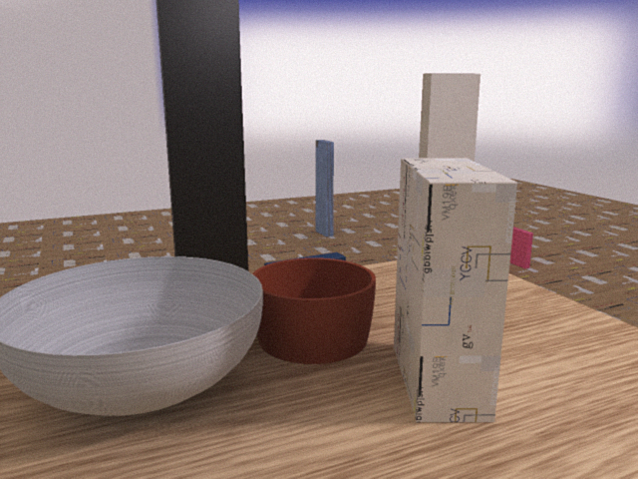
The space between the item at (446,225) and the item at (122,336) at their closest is 133 millimeters.
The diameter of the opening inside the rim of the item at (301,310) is 128 millimeters.
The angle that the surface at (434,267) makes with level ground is 90 deg.
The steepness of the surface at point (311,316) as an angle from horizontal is 87 deg.
